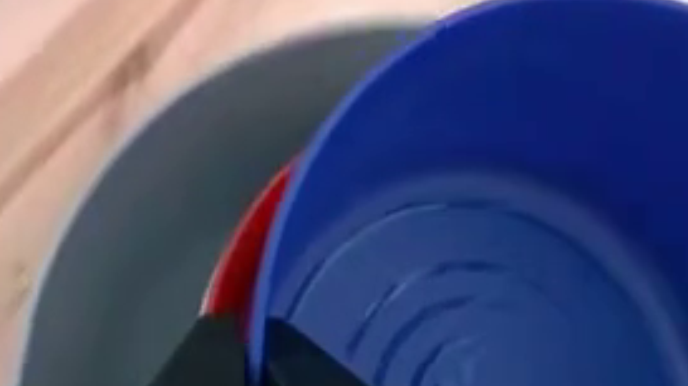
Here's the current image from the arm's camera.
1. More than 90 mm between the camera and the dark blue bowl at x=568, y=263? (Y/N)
Y.
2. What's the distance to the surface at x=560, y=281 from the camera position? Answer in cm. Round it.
It's about 15 cm away.
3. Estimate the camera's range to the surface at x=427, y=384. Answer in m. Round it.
Somewhere near 0.14 m.
